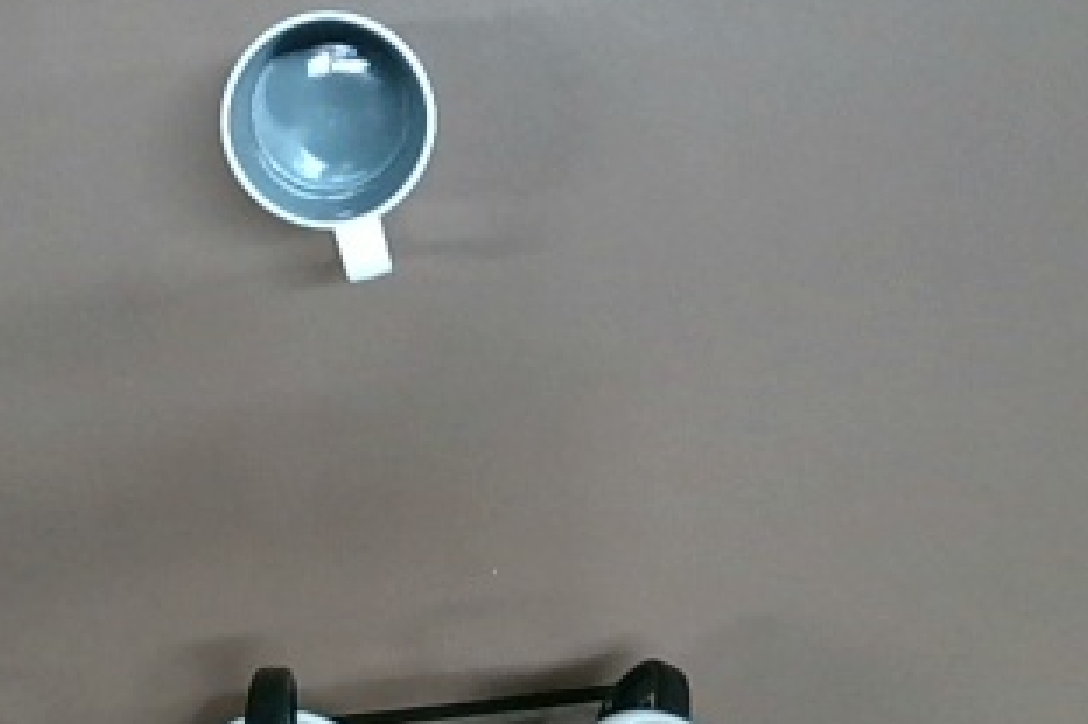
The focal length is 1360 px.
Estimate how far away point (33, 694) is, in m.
0.65
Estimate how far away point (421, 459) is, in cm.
63.6
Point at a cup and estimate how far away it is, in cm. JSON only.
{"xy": [330, 99], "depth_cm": 56.9}
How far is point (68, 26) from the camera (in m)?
0.60
